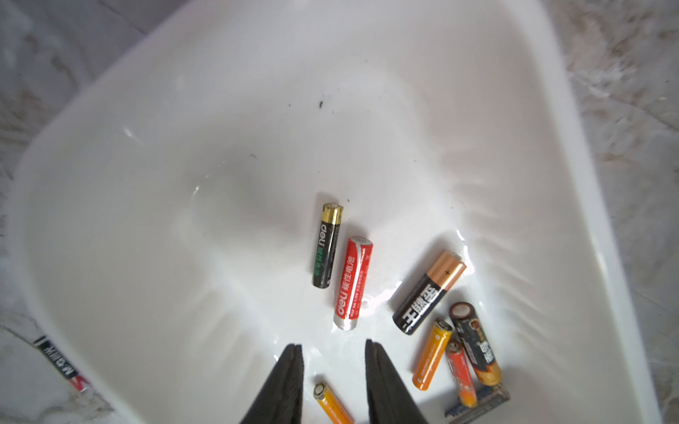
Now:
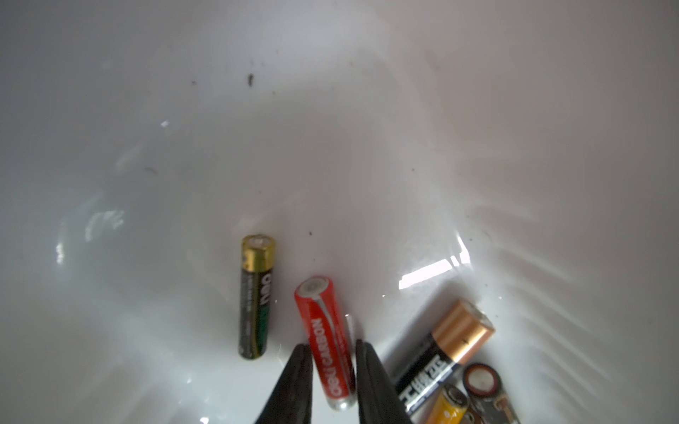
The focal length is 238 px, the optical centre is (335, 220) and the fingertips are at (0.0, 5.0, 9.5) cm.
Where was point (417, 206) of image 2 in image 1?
[417, 184]
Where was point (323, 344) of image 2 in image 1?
[349, 274]
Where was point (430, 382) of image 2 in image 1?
[425, 304]
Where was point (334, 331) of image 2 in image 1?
[360, 267]
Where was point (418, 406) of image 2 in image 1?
[417, 323]
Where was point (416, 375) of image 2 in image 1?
[415, 300]
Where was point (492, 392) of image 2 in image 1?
[468, 316]
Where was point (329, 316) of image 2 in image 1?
[360, 257]
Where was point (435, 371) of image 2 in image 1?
[428, 295]
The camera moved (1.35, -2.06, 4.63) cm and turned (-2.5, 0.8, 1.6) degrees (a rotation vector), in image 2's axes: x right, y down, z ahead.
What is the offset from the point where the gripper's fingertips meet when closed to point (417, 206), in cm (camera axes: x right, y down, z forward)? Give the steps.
Same point in image 1: (417, 184)
Lens distortion: small, but non-square pixels can throw off triangulation
Estimated depth ≈ 7.7 cm
Right of the camera = (x - centre x) · depth / focal length = (417 - 335) · 7.7 / 238 = 2.7 cm
Down from the camera = (y - centre y) · depth / focal length = (206 - 220) · 7.7 / 238 = -0.5 cm
From the fingertips = (right, down, depth) - fingertips = (2.7, -0.5, 7.7) - (0.0, 5.0, 9.5) = (2.7, -5.5, -1.8) cm
Between the fingers? no
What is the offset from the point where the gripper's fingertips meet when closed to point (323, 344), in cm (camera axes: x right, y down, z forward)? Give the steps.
Same point in image 1: (349, 274)
Lens distortion: small
Corrected for the turn = (349, 274) rotated by (2.5, -0.8, -1.6) degrees = (347, 263)
Shift in y = 263 - 344 = -81 px
Pixels from centre = 263 - 220 = 43 px
Depth = (focal length · move down - pixels from centre · move ahead) / shift = (238 · (-2.06) - 43 · 4.63) / (-81) = (-490.28 - 199.09) / (-81) = -689.37 / (-81) = 8.5 cm
Right of the camera ≈ -0.4 cm
Down from the camera ≈ 4.1 cm
From the fingertips = (right, down, depth) - fingertips = (-0.4, 4.1, 8.5) - (0.0, 5.0, 9.5) = (-0.4, -0.9, -1.0) cm
Between the fingers? maybe
